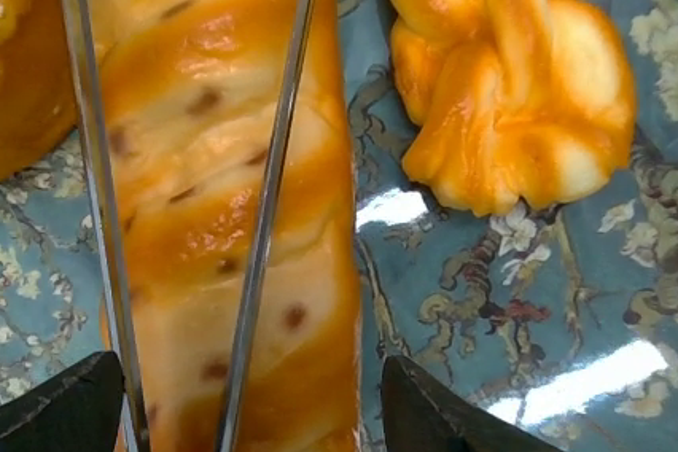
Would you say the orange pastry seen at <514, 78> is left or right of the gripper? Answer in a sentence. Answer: Horizontally, the orange pastry seen at <514, 78> is offset from the gripper to the right.
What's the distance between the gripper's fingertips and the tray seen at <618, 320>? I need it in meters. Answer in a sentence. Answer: The distance from the fingertips to the tray seen at <618, 320> is 0.137 m.
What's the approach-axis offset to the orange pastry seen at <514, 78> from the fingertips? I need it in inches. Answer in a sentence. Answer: Moving straight along its axis, the tool tip reaches the level of the orange pastry seen at <514, 78> after 3.4 in.
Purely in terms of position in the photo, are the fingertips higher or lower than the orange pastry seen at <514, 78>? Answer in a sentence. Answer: The fingertips are lower in the photo.
